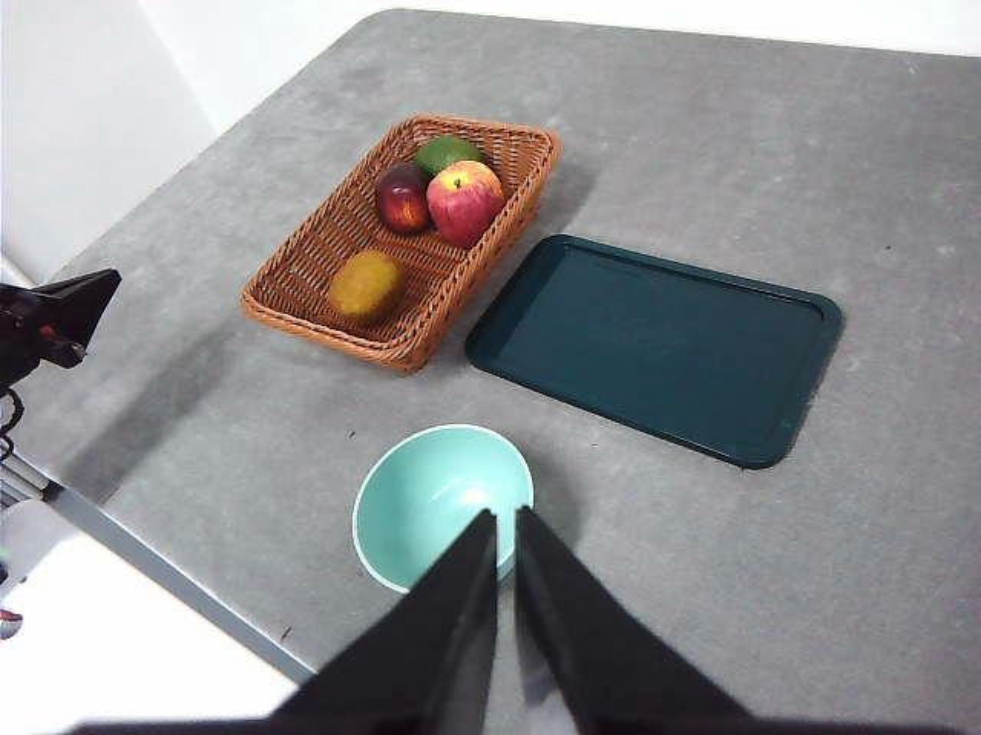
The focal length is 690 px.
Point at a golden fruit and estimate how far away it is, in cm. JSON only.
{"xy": [370, 282], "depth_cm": 60.8}
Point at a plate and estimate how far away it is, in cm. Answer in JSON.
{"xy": [658, 345], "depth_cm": 54.6}
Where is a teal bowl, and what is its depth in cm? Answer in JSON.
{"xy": [446, 496], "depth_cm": 48.6}
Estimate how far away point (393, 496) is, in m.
0.466
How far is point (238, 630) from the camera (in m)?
0.481
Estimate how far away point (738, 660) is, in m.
0.400
